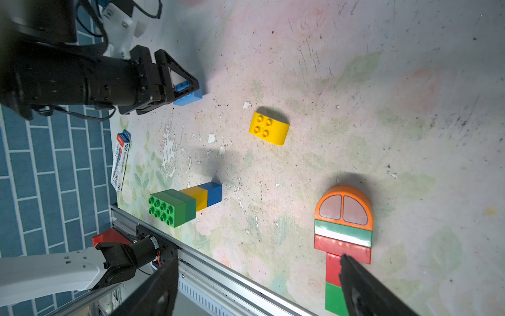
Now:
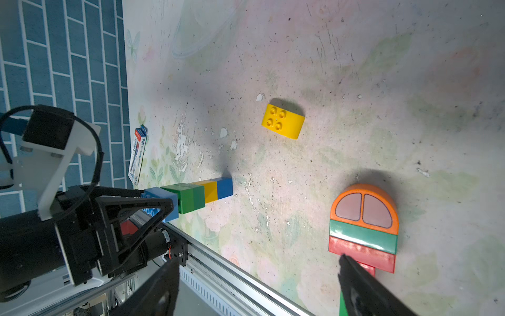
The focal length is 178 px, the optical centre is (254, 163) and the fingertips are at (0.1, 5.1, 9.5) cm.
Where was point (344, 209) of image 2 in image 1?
[326, 210]
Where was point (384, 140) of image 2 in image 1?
[360, 146]
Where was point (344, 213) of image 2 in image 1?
[326, 213]
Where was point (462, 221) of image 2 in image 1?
[424, 215]
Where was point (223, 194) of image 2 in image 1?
[213, 201]
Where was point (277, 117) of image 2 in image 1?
[263, 125]
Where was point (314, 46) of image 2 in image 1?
[296, 59]
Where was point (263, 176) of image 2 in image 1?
[251, 180]
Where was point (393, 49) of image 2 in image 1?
[365, 66]
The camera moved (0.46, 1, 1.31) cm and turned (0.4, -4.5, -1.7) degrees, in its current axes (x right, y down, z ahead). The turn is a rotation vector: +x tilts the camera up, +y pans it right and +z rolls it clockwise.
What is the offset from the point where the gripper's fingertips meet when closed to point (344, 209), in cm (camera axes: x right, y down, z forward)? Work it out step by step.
Match in image 1: (326, 210)
Lens distortion: small
Corrected for the turn = (326, 210) rotated by (-0.4, 4.5, 1.7) degrees = (341, 215)
Disparity in y = 215 - 209 = 6 px, too small to triangulate
Depth by eye ≈ 19.6 cm
Right of the camera ≈ 9.8 cm
Down from the camera ≈ 4.7 cm
From the fingertips = (right, down, depth) - fingertips = (9.8, 4.7, 19.6) - (0.1, 5.1, 9.5) = (9.7, -0.4, 10.1) cm
Between the fingers? no
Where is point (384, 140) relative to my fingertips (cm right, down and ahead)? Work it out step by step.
Match in image 1: (360, 146)
Lens distortion: small
Corrected for the turn = (360, 146) rotated by (-0.4, 4.5, 1.7) degrees = (380, 150)
Disparity in y = 150 - 140 = 10 px
Pixels from centre = 150 - 163 = -13 px
Depth = (focal length × move down - pixels from centre × move ahead) / disparity = (178 × 1 - (-13) × 1.31) / 10 = (178 - (-17.03)) / 10 = 195.03 / 10 = 19.5 cm
Right of the camera ≈ 14.2 cm
Down from the camera ≈ -2.3 cm
From the fingertips = (right, down, depth) - fingertips = (14.2, -2.3, 19.5) - (0.1, 5.1, 9.5) = (14.1, -7.4, 10.0) cm
Between the fingers? no
